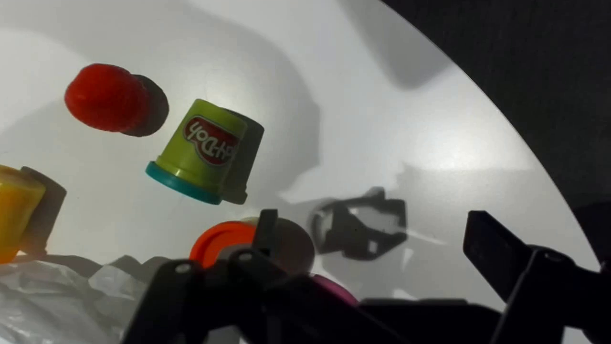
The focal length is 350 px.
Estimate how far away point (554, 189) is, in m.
0.240
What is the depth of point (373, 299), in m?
0.245
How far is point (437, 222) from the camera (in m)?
0.247
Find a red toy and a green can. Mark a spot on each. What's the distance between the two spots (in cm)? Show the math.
Red toy: pixel (107, 94), depth ≈ 21.1 cm
Green can: pixel (192, 166), depth ≈ 20.9 cm
Gap in the image plane ≈ 6.7 cm
Depth gap = 21.1 − 20.9 = 0.2 cm
Total distance = √(gap in the image plane² + depth gap²) = √(6.7² + 0.2²) = 6.7 cm
